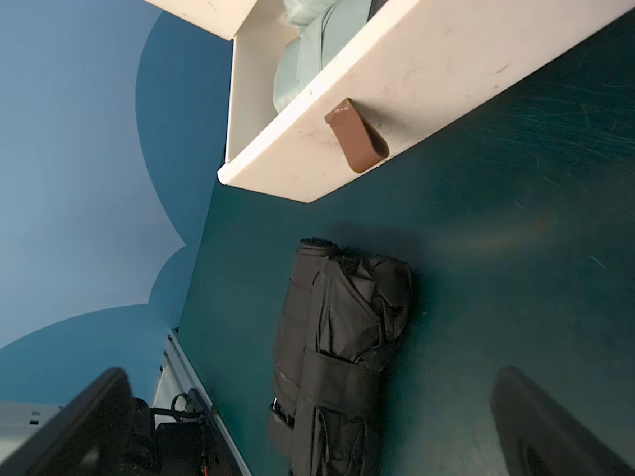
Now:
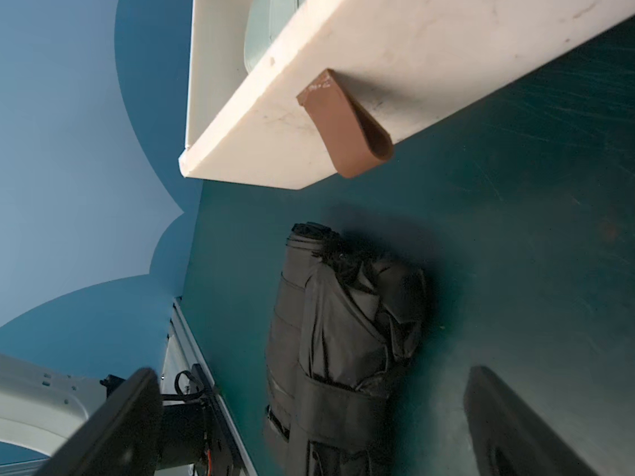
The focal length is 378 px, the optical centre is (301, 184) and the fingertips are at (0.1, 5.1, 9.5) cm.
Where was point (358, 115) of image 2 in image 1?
[367, 129]
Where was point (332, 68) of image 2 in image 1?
[350, 97]
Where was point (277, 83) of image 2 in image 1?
[313, 106]
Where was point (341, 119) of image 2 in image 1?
[356, 132]
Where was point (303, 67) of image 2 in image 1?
[333, 96]
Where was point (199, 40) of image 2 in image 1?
[238, 81]
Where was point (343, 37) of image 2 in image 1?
[360, 78]
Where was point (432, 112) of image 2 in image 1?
[414, 134]
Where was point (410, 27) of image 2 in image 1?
[400, 73]
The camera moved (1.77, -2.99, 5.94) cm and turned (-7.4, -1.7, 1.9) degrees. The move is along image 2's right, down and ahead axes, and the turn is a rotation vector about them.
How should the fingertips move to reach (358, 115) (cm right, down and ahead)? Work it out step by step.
In image 1: (367, 129)
Lens distortion: small
Corrected for the turn = (367, 129) rotated by (7.4, 1.7, -1.9) degrees = (378, 75)
Disparity in y = 75 - 115 = -40 px
Pixels from centre = 75 - 184 = -109 px
Depth = (focal length * move down - pixels from centre * move ahead) / disparity = (378 * (-2.99) - (-109) * 5.94) / (-40) = (-1130.22 - (-647.46)) / (-40) = -482.76 / (-40) = 12.1 cm
Right of the camera = (x - centre x) * depth / focal length = (358 - 301) * 12.1 / 378 = 1.8 cm
Down from the camera = (y - centre y) * depth / focal length = (115 - 184) * 12.1 / 378 = -2.2 cm
From the fingertips = (right, down, depth) - fingertips = (1.8, -2.2, 12.1) - (0.1, 5.1, 9.5) = (1.7, -7.3, 2.6) cm
Would closing now pinch that exact spot? no
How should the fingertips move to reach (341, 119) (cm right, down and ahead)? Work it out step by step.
In image 1: (356, 132)
Lens distortion: small
Corrected for the turn = (356, 132) rotated by (7.4, 1.7, -1.9) degrees = (367, 79)
Disparity in y = 79 - 119 = -40 px
Pixels from centre = 79 - 184 = -105 px
Depth = (focal length * move down - pixels from centre * move ahead) / disparity = (378 * (-2.99) - (-105) * 5.94) / (-40) = (-1130.22 - (-623.7)) / (-40) = -506.52 / (-40) = 12.7 cm
Right of the camera: about 1.3 cm
Down from the camera: about -2.0 cm
From the fingertips = (right, down, depth) - fingertips = (1.3, -2.0, 12.7) - (0.1, 5.1, 9.5) = (1.2, -7.1, 3.2) cm
Would closing now pinch that exact spot? no
